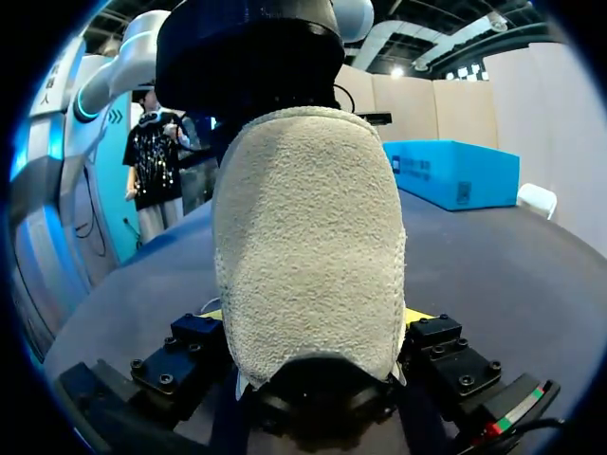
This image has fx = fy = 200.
Checking: how far is the spot at pixel (421, 275) from my camera right now? A rough figure will do. -> 7 inches.
What's the depth to the spot at pixel (162, 341)? A rough figure will do. -> 4 inches.
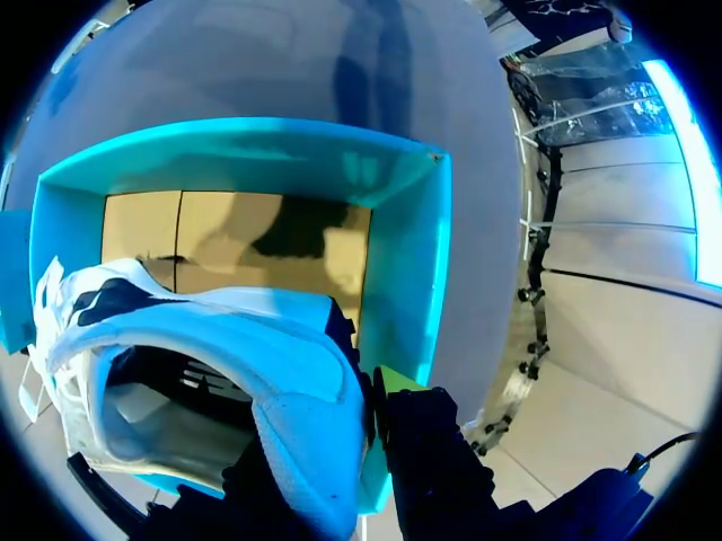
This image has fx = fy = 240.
Checking: how far is the spot at pixel (531, 231) from my camera right now? A rough figure will do. -> 49 inches.
What's the depth to the spot at pixel (458, 196)? A rough figure will do. -> 11 inches.
